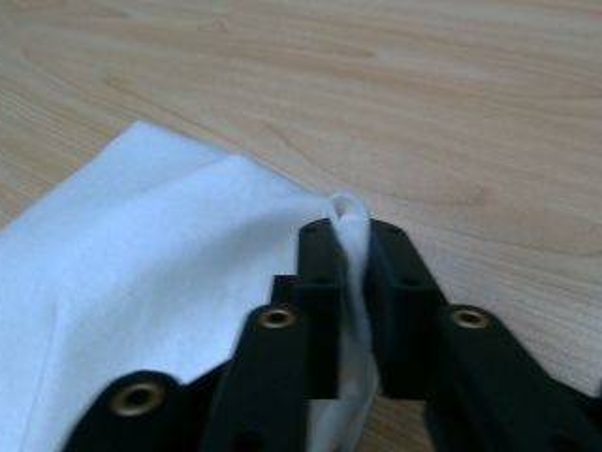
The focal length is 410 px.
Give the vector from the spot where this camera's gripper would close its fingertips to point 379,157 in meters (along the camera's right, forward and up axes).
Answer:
(0.020, 0.050, 0.034)

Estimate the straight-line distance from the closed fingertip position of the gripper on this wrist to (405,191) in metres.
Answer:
0.051

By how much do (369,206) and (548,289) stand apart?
63mm

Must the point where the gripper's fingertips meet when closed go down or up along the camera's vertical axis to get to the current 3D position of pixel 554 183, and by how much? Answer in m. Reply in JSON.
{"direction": "up", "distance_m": 0.021}

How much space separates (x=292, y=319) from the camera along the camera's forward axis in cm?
6.9

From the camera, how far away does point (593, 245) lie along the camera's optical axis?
125 millimetres

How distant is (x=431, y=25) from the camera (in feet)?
0.648

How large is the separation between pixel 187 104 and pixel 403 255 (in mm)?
161

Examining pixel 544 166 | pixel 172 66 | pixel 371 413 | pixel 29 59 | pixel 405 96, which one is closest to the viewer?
pixel 371 413

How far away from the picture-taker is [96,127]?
21.5 cm

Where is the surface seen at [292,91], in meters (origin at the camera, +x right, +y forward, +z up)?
(-0.004, 0.194, 0.064)

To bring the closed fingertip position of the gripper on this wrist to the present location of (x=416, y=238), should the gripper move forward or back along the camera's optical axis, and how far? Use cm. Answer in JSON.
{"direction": "forward", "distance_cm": 2.8}

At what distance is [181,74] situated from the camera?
22.2 centimetres

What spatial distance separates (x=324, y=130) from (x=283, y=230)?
6.9 centimetres

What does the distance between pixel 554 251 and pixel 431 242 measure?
37mm

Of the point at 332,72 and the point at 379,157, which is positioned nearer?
the point at 379,157

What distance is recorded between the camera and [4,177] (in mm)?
209

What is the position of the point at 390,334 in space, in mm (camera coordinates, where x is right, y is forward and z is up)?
(16, 75, -20)

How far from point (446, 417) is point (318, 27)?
0.670 ft

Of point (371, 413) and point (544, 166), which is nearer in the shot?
point (371, 413)

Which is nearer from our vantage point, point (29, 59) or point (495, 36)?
point (495, 36)

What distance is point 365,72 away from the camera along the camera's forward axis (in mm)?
190

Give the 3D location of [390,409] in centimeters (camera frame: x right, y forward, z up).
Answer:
(2.1, 9.7, -4.4)

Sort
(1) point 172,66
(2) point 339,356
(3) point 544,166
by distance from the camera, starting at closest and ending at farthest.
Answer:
(2) point 339,356, (3) point 544,166, (1) point 172,66

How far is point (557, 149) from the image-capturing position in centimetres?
14.5

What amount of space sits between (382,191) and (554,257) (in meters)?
0.060

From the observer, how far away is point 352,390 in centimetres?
9.1
